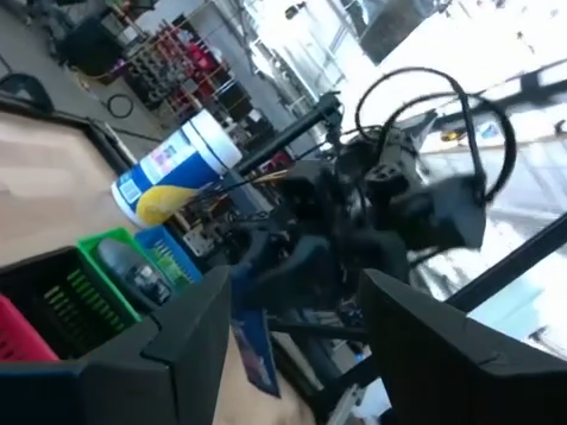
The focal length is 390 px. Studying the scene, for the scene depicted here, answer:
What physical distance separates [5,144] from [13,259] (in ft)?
0.599

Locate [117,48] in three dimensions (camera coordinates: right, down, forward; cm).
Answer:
(-143.8, -142.0, 323.2)

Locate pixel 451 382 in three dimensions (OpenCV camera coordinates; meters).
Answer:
(0.028, 0.029, 0.066)

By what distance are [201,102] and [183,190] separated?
377.3 centimetres

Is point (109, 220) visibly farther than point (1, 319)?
Yes

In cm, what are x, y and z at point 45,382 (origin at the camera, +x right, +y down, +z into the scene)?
(-2.2, 1.6, 3.4)

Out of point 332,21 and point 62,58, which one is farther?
point 332,21

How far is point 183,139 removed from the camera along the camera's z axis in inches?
24.26

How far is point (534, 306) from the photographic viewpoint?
338.5 cm

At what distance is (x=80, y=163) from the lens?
0.590m

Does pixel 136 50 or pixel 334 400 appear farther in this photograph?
pixel 136 50

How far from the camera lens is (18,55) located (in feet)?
8.128

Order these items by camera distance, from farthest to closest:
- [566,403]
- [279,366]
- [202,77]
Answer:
[202,77] → [279,366] → [566,403]

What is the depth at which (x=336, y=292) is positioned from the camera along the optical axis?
0.288m

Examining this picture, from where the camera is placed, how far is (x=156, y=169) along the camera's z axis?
0.615 m

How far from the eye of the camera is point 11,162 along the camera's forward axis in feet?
1.405

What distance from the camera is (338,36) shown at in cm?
424.4

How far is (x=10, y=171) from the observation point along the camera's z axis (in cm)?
41.5

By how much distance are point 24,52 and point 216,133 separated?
2.793 m

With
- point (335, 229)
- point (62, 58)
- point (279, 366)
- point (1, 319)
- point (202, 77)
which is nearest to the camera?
point (1, 319)

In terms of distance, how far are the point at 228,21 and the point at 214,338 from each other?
15.144 ft

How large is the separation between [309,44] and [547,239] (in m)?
4.023

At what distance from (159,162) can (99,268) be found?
31.7 centimetres
